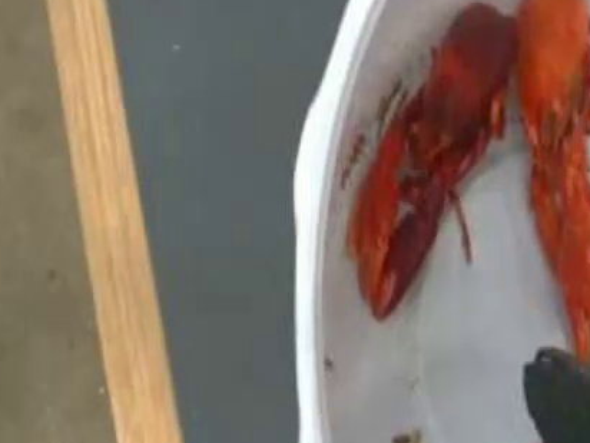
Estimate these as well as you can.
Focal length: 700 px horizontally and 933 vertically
[request] distance from camera to the spot at (x=272, y=427)?
[reply] The depth is 251mm.
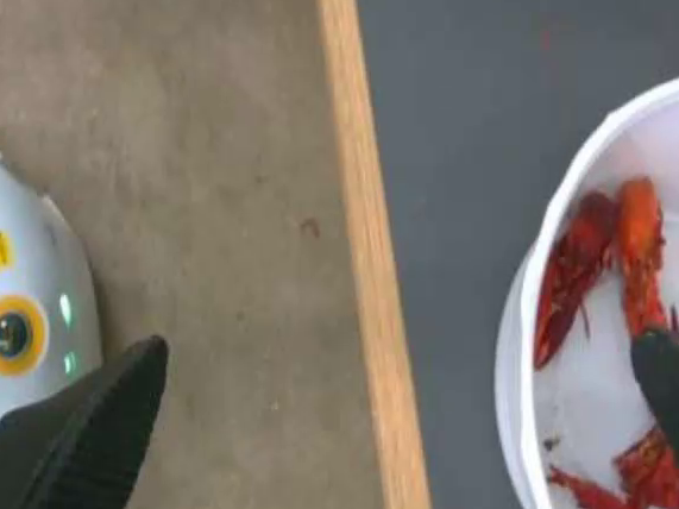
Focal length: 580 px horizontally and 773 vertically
[request] distance from camera to the spot at (x=92, y=276)?
[reply] The depth is 1069mm.
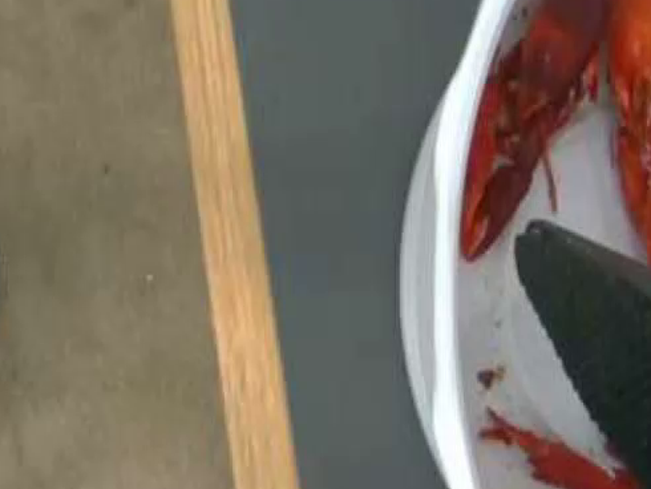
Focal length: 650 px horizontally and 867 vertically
[request] distance from camera to the spot at (x=69, y=266)?
[reply] The depth is 944mm.
